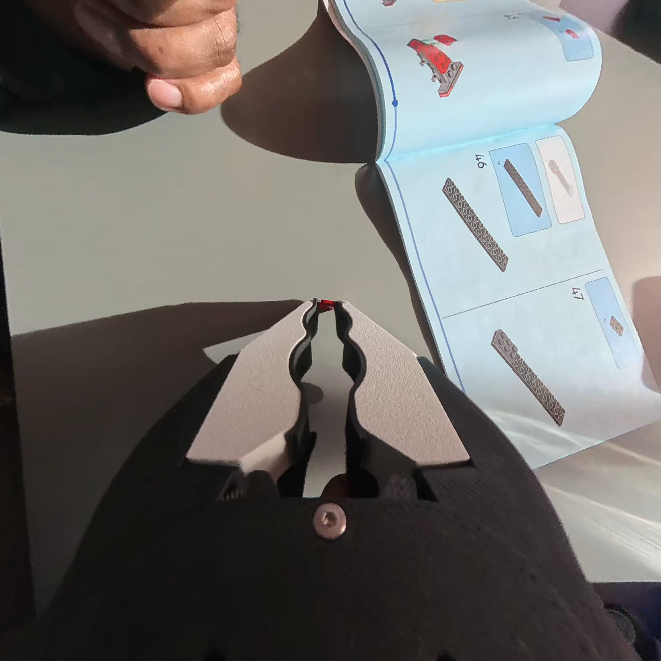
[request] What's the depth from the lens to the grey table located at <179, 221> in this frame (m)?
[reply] The camera is 0.154 m from the grey table located at <179, 221>.
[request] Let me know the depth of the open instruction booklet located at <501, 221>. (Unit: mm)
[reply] About 171 mm.
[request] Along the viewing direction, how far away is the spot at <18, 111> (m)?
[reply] Roughly 0.151 m.
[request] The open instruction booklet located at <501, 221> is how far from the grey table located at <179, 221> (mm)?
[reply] About 190 mm, straight-line.
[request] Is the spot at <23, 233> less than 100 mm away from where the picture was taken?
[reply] Nope
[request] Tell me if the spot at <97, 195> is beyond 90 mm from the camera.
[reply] Yep
